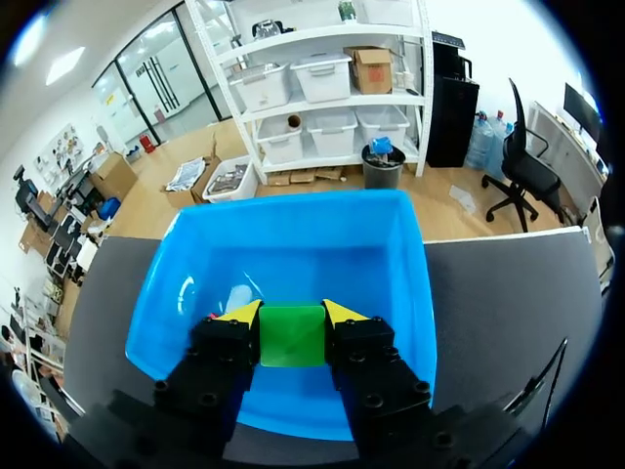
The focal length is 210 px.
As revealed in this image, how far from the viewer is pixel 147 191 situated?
1.94 meters

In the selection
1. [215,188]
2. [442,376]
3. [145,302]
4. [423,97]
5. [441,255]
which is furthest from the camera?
[215,188]

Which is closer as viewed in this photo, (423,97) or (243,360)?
(243,360)

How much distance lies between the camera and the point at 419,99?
2.642 feet

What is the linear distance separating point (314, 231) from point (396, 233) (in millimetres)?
75

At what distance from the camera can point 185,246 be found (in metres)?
0.20

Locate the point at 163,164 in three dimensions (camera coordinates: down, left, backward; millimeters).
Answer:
(-864, 1870, -2274)

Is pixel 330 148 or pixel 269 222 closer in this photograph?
pixel 269 222

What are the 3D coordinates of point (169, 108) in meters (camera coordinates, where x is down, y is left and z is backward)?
(-2.057, 2.266, -2.590)

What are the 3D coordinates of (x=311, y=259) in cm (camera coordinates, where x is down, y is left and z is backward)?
(3.1, -1.0, -20.4)

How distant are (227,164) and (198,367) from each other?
162.0 cm

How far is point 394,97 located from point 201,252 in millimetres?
1111

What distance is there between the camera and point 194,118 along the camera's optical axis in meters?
2.80

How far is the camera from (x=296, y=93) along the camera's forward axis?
3.397ft

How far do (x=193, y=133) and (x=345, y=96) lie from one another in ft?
9.10

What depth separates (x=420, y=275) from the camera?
10.3 centimetres

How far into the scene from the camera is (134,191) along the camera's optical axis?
209.9 centimetres

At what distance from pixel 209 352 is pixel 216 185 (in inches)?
58.99

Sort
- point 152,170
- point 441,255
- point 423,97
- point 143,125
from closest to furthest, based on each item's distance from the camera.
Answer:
point 441,255 → point 423,97 → point 152,170 → point 143,125

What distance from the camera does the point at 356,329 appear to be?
8.3 cm

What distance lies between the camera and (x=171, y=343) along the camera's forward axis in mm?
155

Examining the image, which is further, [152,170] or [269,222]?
[152,170]

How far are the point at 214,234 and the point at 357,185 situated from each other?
47.35 inches
